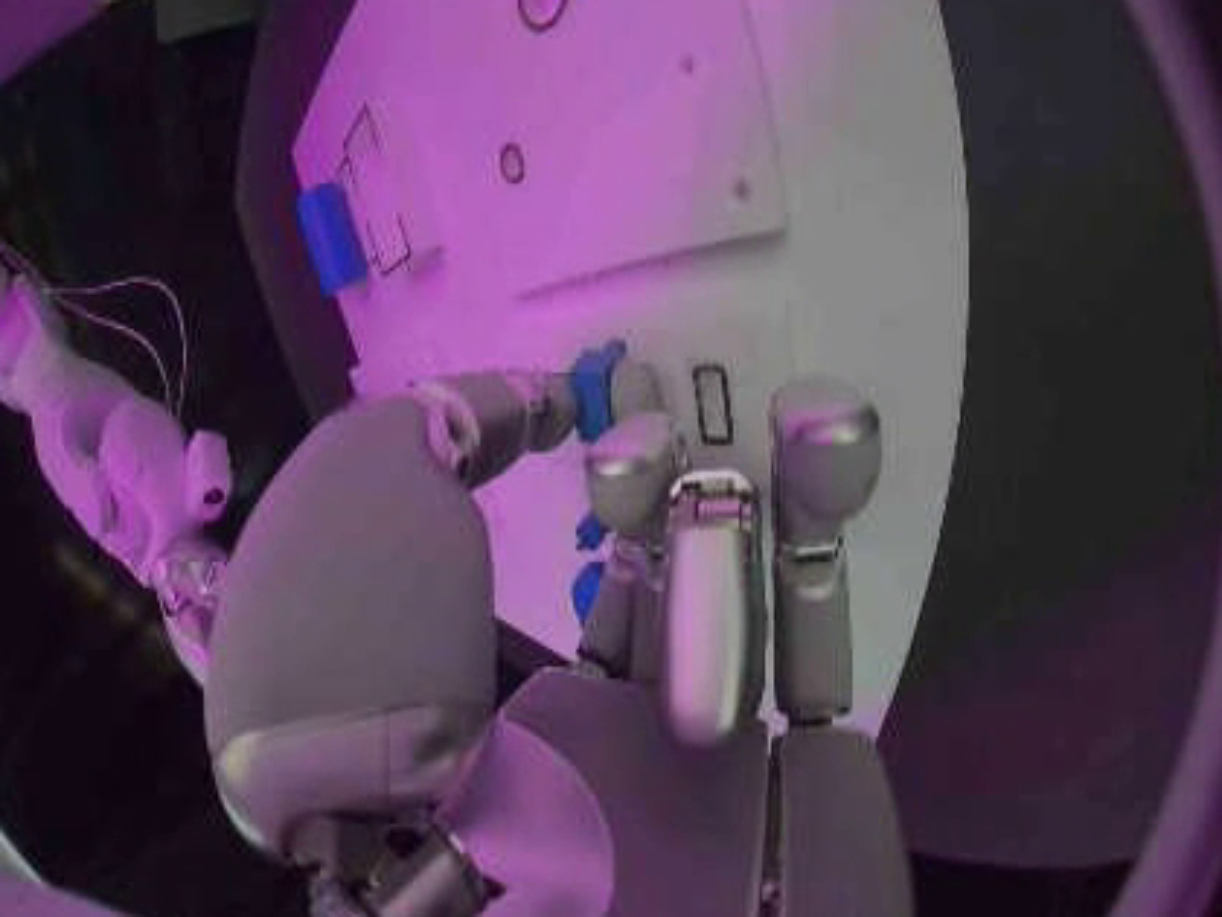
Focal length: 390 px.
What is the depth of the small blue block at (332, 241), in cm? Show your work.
True size ≈ 6.0 cm
Edges: (314, 187), (347, 283)
Apparent size = √((347 - 314)² + (283 - 187)²) = 102 px
Depth = focal length · true size / apparent size = 390 · 6.0 / 102 = 22.9 cm
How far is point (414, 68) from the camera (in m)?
0.145
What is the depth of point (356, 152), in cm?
17.7
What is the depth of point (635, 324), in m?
0.132
